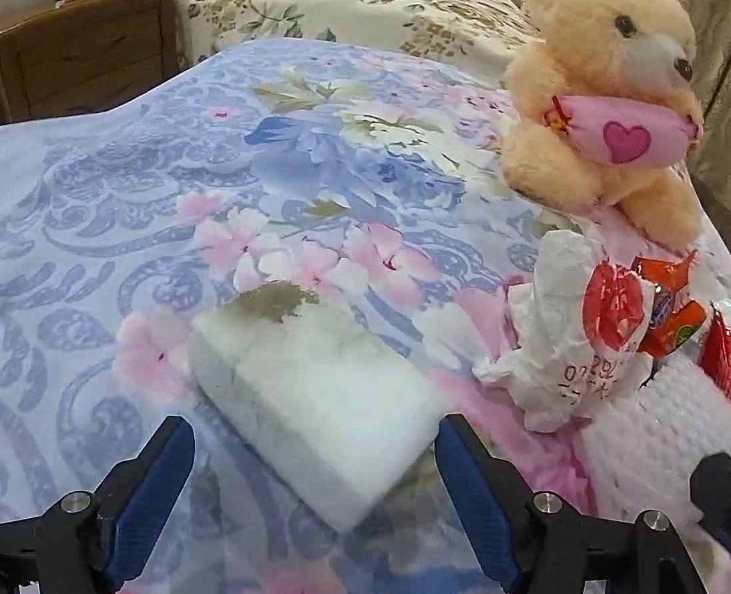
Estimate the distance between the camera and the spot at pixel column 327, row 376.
11.9 cm.
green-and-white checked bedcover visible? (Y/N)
N.
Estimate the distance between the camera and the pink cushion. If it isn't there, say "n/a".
20.3 cm.
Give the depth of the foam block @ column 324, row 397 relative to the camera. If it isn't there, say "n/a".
11.4 cm.
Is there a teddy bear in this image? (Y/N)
Y.
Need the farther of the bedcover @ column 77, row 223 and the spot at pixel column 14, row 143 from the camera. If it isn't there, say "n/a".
The spot at pixel column 14, row 143.
